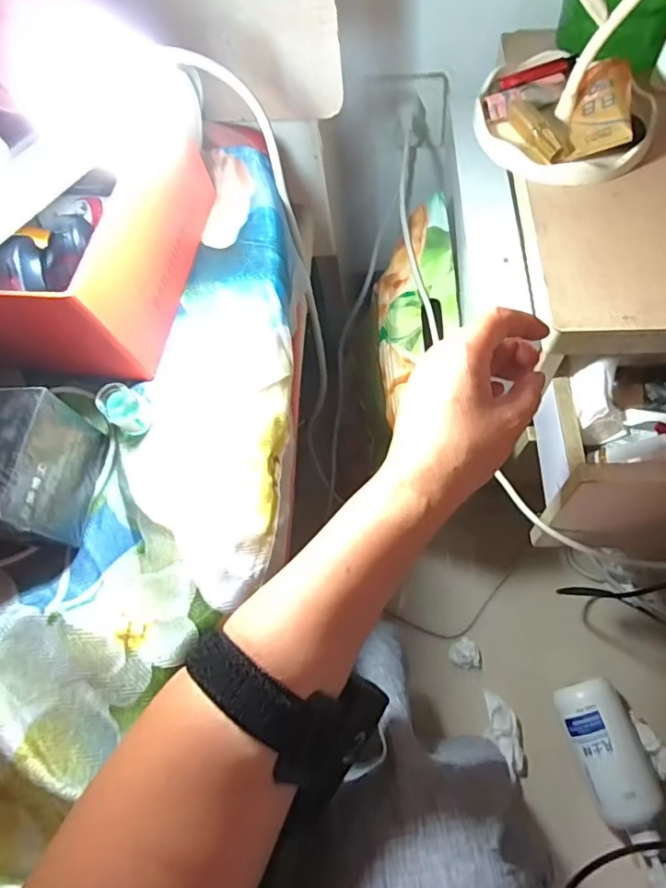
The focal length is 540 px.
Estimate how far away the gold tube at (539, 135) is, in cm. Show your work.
Edges: (517, 99), (556, 162)
Physical size ≈ 6.2 cm
Size in pixels = √((556 - 517)² + (162 - 99)²) = 74 px
Depth = focal length · physical size / size in pixels = 540 · 6.2 / 74 = 45.2 cm
